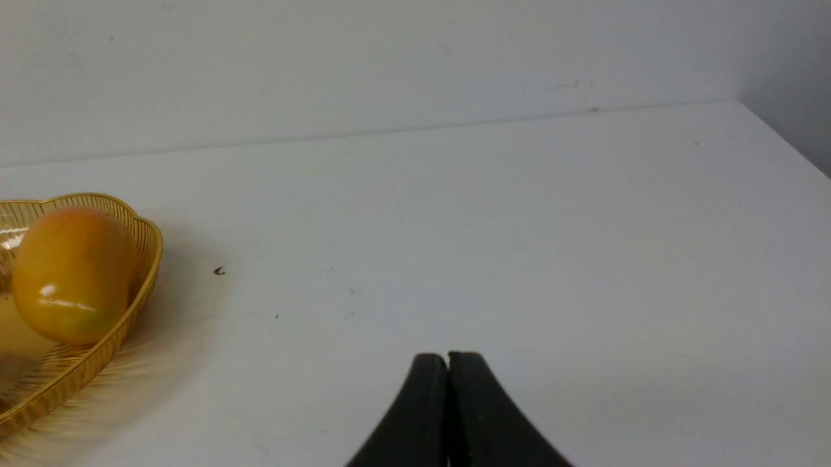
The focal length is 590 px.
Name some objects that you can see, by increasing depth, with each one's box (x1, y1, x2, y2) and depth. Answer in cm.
- orange yellow fruit: [12, 206, 138, 344]; 32.6 cm
- yellow wicker basket: [0, 193, 163, 438]; 33.0 cm

